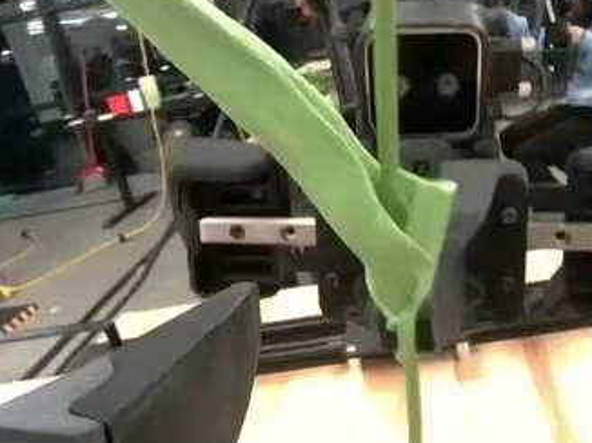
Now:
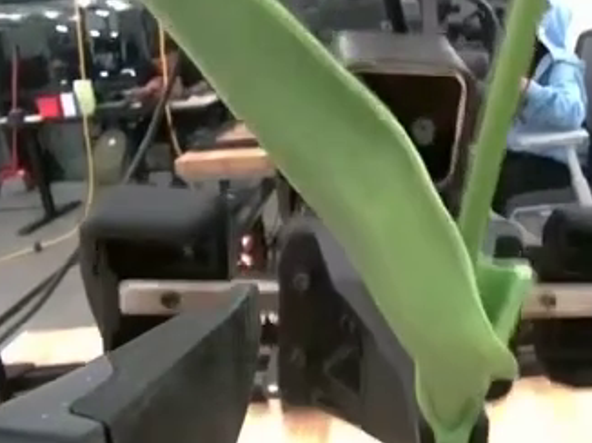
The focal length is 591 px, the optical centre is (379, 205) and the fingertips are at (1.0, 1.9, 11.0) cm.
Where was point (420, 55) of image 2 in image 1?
[442, 17]
